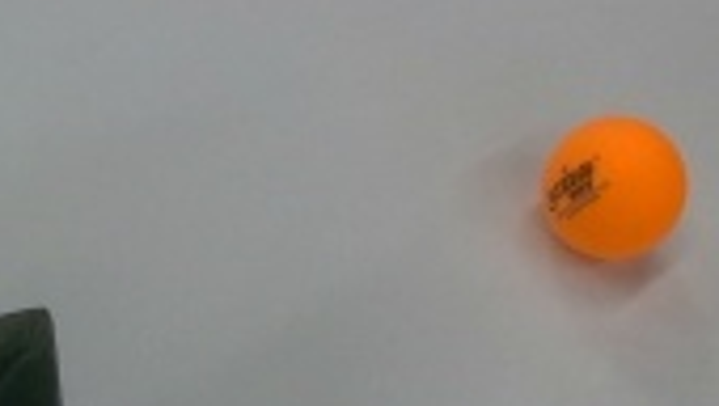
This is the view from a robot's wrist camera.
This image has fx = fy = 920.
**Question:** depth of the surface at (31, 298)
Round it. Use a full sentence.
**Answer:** The camera is separated from the surface at (31, 298) by 22 cm.

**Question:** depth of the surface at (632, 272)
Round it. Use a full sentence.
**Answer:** The camera is separated from the surface at (632, 272) by 27 cm.

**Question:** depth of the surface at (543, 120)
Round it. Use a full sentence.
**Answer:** The camera is separated from the surface at (543, 120) by 30 cm.

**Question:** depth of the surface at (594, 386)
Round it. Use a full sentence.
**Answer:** The camera is separated from the surface at (594, 386) by 24 cm.

